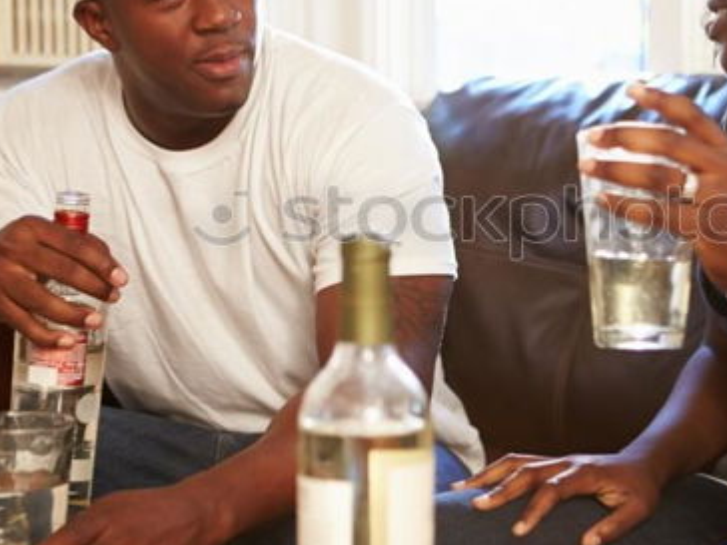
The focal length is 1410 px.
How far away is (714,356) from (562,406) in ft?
1.80

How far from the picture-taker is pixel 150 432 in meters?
1.75

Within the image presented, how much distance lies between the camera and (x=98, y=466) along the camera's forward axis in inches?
67.5

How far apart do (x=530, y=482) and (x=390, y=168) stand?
0.46 metres

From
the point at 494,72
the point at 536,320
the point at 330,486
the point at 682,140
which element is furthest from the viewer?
the point at 494,72

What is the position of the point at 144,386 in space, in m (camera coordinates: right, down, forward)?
(-0.27, 0.14, 1.82)

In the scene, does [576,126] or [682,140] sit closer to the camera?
[682,140]

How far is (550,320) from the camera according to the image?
2.06m

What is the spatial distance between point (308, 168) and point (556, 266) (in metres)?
0.55

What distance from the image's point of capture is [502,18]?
321cm

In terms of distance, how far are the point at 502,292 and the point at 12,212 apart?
0.74 meters

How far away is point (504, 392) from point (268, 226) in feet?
1.82

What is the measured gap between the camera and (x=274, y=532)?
1.50 metres

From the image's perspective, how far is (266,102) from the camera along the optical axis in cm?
174

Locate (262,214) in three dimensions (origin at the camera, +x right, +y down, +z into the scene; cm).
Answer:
(-12, -7, 170)

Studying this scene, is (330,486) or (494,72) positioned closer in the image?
(330,486)

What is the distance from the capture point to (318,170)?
5.45 feet

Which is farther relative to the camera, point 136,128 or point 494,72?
point 494,72

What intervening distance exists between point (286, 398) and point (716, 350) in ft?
1.78

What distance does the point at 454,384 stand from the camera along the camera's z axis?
2168 millimetres

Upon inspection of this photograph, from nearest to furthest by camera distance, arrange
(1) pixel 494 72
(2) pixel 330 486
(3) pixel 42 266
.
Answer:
(2) pixel 330 486 → (3) pixel 42 266 → (1) pixel 494 72

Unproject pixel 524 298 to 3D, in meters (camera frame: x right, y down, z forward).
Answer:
(0.24, 0.04, 2.10)

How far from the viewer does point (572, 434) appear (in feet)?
6.54
